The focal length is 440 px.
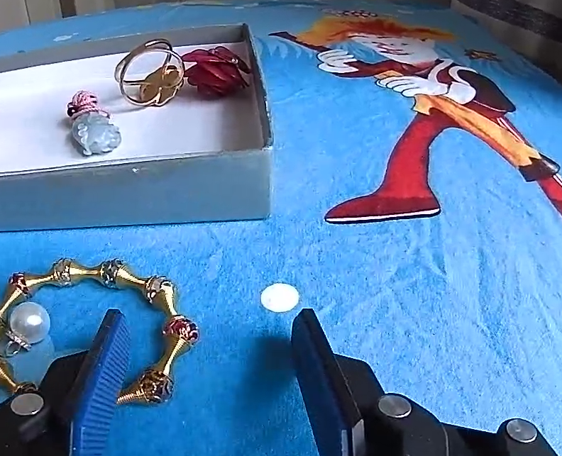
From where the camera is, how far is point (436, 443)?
0.227 ft

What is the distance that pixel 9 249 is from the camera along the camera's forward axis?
15.9cm

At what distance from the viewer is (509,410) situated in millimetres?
113

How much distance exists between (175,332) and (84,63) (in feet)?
0.789

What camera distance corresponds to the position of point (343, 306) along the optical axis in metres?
0.144

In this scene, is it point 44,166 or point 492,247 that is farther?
point 44,166

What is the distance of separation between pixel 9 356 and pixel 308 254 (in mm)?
112

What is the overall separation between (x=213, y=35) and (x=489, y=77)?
0.718ft

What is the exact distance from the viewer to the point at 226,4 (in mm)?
466

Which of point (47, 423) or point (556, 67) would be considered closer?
point (47, 423)

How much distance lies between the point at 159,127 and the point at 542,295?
204mm

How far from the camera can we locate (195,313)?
0.461 ft

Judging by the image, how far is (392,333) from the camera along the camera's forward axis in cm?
13.6

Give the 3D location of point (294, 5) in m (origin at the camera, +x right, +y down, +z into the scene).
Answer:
(0.023, -0.252, 0.455)

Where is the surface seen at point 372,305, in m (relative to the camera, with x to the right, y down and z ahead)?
(0.031, 0.026, 0.145)

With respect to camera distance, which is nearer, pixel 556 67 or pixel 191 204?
pixel 191 204

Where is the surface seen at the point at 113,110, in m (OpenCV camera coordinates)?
(-0.100, -0.072, 0.245)

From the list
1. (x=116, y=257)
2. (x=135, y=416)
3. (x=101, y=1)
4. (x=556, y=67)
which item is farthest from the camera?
(x=101, y=1)

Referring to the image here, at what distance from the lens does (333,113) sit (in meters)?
0.246

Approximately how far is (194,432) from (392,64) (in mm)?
289

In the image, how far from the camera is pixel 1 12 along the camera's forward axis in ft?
2.457

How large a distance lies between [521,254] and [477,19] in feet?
1.470

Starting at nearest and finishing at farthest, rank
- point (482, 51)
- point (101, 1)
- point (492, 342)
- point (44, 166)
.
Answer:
1. point (492, 342)
2. point (44, 166)
3. point (482, 51)
4. point (101, 1)
